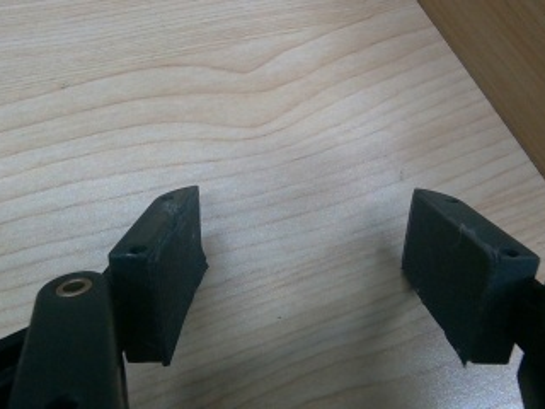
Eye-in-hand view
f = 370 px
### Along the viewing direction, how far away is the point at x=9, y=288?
Estimated at 4.0 inches.

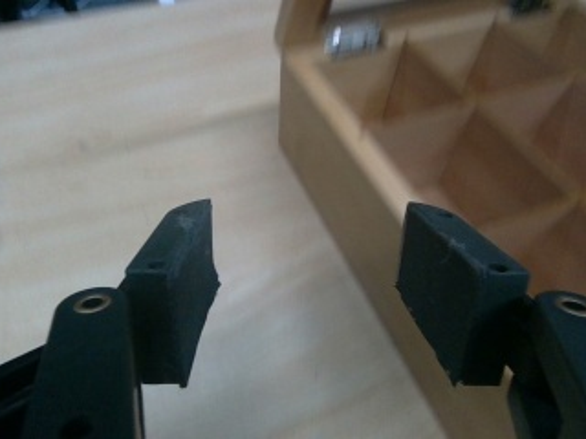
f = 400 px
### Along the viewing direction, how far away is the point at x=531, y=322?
Estimated at 2.8 inches.

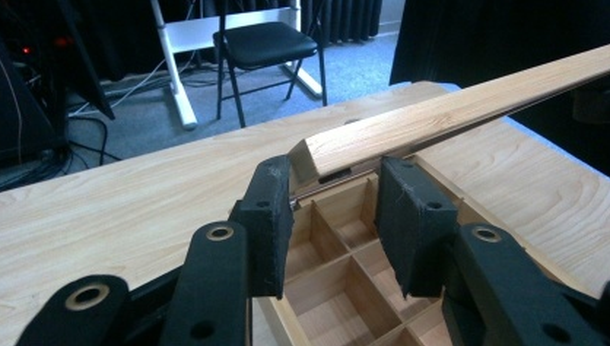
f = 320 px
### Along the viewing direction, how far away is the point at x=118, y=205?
Estimated at 16.2 inches.

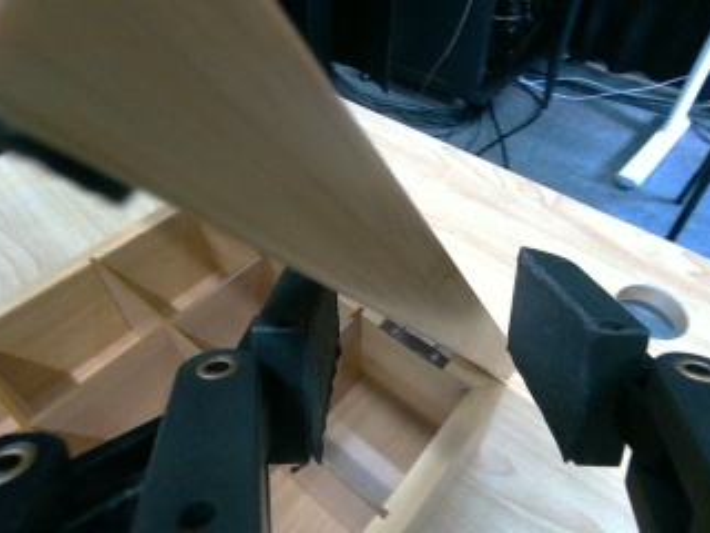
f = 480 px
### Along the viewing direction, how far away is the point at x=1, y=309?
Estimated at 10.0 inches.

